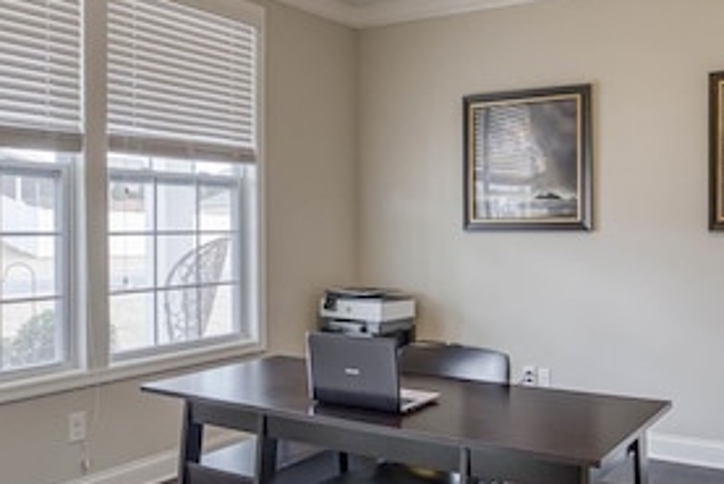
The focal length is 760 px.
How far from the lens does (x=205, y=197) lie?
4144 mm

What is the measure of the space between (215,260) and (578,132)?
2067 mm

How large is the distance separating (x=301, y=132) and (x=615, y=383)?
2310mm

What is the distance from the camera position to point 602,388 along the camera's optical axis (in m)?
3.96

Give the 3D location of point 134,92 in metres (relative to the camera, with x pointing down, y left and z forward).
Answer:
(-0.70, 1.02, 3.75)

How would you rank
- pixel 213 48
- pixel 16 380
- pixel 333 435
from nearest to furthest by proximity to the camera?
pixel 333 435 → pixel 16 380 → pixel 213 48

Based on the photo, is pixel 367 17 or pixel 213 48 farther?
pixel 367 17

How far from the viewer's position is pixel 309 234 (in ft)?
15.3

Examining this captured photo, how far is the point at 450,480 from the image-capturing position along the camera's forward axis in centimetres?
240

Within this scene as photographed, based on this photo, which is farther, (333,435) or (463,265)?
(463,265)

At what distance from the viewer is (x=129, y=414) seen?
3.74m

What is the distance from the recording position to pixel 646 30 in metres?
3.77

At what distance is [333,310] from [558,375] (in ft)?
4.51

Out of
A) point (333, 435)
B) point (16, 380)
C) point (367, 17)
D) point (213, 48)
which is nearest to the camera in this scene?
point (333, 435)

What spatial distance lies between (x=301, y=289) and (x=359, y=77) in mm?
1437

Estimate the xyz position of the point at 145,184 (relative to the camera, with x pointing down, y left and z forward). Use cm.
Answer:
(-28, 100, 386)

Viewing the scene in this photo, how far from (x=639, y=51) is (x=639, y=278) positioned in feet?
3.96

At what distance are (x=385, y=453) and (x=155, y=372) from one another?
207 cm

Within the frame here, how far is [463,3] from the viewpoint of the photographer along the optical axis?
4452 millimetres

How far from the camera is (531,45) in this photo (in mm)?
4198

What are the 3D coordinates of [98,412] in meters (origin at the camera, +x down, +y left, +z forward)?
(0.75, 1.13, 3.62)

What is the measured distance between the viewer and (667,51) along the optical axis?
3.70 m

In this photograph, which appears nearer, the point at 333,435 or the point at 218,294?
the point at 333,435
